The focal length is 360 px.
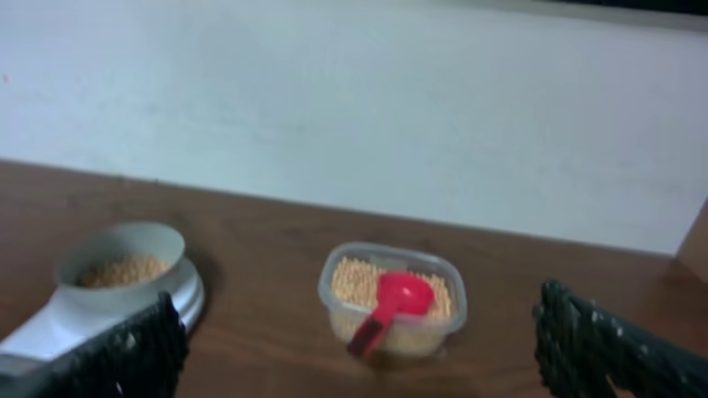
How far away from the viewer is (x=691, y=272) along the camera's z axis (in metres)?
0.593

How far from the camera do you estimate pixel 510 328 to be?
1.462 feet

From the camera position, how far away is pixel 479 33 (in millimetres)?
533

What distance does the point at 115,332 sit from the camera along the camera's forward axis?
7.7 cm

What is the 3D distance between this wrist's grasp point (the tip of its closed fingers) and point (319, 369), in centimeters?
31.2

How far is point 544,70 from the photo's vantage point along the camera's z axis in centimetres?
54.3

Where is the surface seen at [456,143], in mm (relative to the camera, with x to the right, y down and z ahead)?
(178, -91, 603)

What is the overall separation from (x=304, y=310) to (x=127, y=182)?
49.3 centimetres

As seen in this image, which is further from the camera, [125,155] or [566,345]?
[125,155]

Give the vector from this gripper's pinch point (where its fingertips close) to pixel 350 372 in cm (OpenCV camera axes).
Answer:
(0.0, 14.7, 27.7)

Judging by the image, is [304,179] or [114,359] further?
[304,179]

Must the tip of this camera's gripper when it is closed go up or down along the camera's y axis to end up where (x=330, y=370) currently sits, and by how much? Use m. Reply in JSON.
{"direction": "down", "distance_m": 0.146}

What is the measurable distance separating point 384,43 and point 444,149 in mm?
198

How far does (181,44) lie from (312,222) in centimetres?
36.6

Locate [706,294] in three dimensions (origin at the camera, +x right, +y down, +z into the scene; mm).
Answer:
(542, 149, 543)

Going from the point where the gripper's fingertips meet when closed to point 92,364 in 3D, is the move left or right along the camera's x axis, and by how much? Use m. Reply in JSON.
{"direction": "left", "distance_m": 0.049}

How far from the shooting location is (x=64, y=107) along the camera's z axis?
65.4cm

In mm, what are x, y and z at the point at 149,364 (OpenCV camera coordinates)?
(-47, 39, 84)

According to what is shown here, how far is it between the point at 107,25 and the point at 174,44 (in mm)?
114

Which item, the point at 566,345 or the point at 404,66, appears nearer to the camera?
the point at 566,345

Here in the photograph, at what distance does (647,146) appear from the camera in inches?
22.50

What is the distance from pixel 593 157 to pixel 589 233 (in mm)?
147

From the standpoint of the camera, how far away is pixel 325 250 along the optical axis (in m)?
0.558

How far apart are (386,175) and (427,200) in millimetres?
89

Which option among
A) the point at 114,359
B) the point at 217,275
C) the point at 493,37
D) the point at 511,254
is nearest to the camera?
the point at 114,359

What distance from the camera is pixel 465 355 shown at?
404 millimetres

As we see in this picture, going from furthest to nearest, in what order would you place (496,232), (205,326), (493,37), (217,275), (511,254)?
(496,232) > (511,254) > (493,37) > (217,275) > (205,326)
